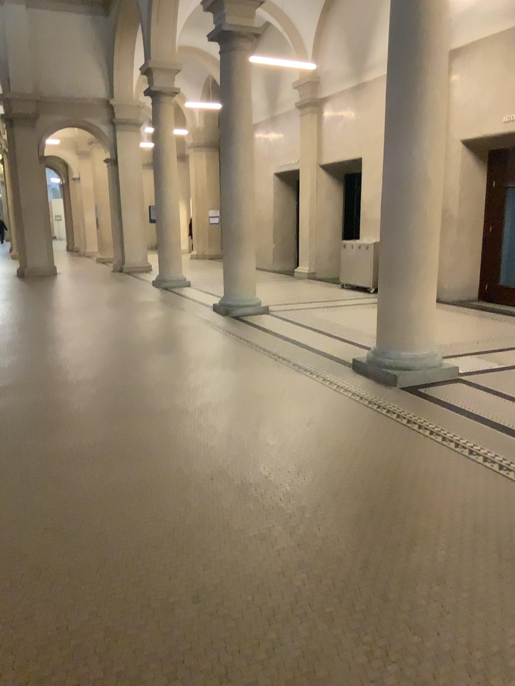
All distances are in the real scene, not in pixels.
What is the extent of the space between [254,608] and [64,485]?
1.53 meters

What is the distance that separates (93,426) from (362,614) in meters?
2.61

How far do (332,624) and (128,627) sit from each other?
775 mm

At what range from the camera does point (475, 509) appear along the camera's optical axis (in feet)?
9.80

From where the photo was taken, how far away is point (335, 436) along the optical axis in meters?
3.99

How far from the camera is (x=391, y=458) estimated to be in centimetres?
362

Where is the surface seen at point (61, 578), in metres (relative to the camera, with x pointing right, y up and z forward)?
(-0.84, -1.05, 2.45)

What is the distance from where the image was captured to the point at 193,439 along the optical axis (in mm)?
3992

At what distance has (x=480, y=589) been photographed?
7.76ft

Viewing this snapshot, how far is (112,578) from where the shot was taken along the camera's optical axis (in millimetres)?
2443

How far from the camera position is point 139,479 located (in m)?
3.37

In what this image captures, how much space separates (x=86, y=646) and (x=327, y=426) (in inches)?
96.9

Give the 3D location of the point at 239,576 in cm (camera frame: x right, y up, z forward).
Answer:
(-8, -104, 246)

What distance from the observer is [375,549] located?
2641 millimetres

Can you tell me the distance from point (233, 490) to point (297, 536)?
0.58 metres

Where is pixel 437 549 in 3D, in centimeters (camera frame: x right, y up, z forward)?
(84, -99, 264)

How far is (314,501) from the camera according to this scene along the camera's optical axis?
3.10 metres
